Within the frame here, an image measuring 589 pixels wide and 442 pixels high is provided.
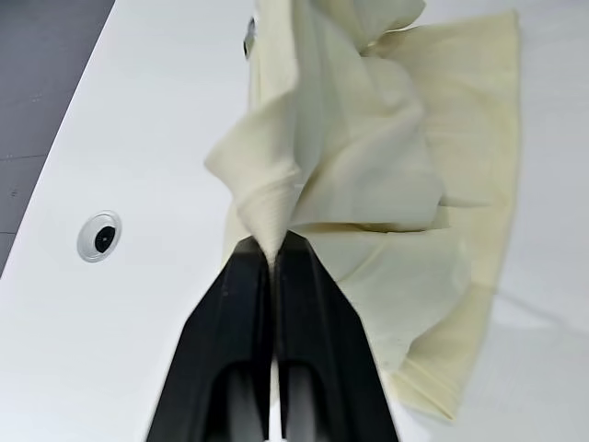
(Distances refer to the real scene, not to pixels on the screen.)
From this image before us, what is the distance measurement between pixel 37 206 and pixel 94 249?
0.15 metres

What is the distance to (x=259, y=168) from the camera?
0.08 metres

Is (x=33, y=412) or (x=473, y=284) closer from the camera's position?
(x=473, y=284)

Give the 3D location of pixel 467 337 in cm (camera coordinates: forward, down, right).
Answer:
(18.0, 6.7, 11.1)

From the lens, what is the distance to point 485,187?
0.674 feet

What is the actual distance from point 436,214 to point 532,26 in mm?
206

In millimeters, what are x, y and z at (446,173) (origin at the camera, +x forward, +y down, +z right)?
(214, -46, 117)

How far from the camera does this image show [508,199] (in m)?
0.20

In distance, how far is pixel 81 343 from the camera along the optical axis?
0.917 feet

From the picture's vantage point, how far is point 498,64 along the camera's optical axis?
23.0 centimetres

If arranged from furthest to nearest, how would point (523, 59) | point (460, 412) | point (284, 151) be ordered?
point (523, 59) → point (460, 412) → point (284, 151)

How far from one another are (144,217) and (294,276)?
0.30m

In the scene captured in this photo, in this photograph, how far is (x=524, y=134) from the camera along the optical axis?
0.703 ft

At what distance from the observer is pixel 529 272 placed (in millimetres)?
188

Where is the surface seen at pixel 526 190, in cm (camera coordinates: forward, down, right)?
(20.2, -3.1, 16.8)

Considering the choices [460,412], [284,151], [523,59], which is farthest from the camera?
[523,59]

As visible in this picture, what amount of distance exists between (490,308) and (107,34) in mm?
699

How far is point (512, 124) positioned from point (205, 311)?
260mm

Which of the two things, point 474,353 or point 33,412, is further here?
point 33,412

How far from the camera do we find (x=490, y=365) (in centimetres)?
17.4

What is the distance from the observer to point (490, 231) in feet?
0.64

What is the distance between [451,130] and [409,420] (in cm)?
21.3

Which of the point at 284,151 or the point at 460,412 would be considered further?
the point at 460,412
